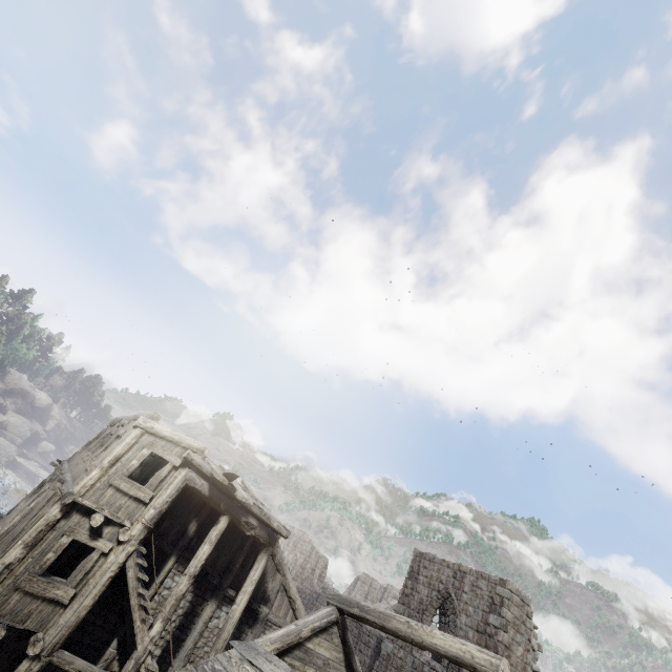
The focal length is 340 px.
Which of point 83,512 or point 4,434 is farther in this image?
point 4,434

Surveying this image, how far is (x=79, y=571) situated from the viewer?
9422mm

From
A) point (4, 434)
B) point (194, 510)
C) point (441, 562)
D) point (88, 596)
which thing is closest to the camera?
point (88, 596)

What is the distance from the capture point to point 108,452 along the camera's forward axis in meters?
10.5

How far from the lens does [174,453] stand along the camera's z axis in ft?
38.0

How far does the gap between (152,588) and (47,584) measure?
3.97 metres

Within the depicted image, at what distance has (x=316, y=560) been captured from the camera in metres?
43.0

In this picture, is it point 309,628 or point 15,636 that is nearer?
point 309,628

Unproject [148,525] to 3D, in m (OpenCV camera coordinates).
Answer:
(-5.83, 5.90, 10.45)

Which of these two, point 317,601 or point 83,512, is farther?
point 317,601

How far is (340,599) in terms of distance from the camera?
9.62 meters

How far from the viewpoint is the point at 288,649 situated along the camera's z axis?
827cm

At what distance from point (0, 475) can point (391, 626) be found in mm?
61392

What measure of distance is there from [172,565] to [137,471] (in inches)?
216

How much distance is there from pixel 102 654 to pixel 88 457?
6.18 metres

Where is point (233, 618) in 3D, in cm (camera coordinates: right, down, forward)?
(-350, 967, 1148)

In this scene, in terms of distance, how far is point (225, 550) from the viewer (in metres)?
13.8

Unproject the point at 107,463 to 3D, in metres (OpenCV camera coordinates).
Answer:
(-7.01, 3.92, 10.31)

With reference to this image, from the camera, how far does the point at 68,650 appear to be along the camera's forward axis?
10.4m

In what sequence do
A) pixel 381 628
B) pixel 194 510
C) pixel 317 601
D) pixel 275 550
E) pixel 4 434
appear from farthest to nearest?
pixel 4 434 > pixel 317 601 > pixel 275 550 > pixel 194 510 > pixel 381 628

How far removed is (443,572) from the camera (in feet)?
59.4

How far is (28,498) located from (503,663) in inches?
726

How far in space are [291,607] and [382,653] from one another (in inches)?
257
